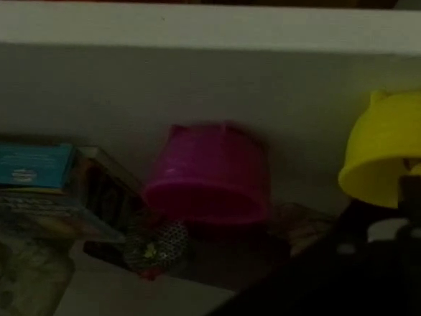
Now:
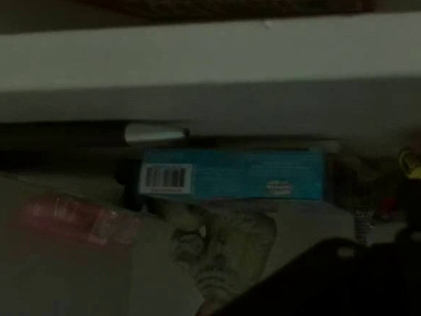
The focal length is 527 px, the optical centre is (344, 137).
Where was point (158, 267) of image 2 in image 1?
out of view
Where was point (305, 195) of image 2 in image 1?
[46, 183]
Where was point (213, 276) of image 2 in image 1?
out of view
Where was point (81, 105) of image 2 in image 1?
out of view
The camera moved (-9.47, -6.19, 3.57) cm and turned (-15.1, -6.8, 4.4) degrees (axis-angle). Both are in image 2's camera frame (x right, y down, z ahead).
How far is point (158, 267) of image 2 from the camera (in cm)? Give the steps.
Same point in image 1: out of view, so can't triangulate
Estimated depth ≈ 57.6 cm
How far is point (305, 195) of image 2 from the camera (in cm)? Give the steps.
Same point in image 1: (46, 183)
Lens distortion: small
Corrected for the turn = (46, 183) rotated by (15.1, 6.8, -4.4) degrees = (121, 64)
Parallax in x = 121 - 305 = -184 px
Pixels from centre = 121 - 344 = -223 px
Depth = (focal length × move right - pixels from centre × move ahead) / parallax = (527 × (-9.47) - (-223) × 3.57) / (-184) = (-4990.69 - (-796.11)) / (-184) = -4194.58 / (-184) = 22.8 cm
